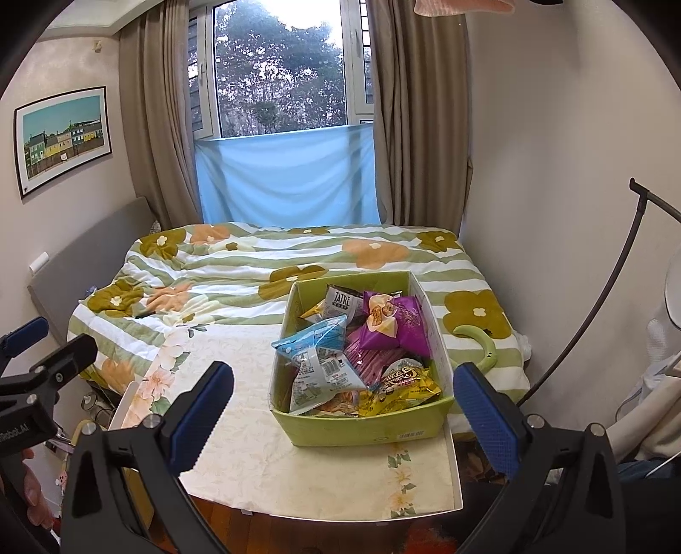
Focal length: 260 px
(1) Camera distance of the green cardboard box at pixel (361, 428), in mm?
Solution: 310 mm.
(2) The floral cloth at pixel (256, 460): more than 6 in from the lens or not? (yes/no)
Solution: Yes.
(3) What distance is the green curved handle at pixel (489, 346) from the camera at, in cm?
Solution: 70.9 cm.
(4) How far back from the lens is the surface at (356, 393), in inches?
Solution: 13.6 in.
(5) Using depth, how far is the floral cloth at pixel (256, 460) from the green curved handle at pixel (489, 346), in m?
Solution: 0.709 m.
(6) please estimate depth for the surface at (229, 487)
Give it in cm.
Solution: 30.6 cm.
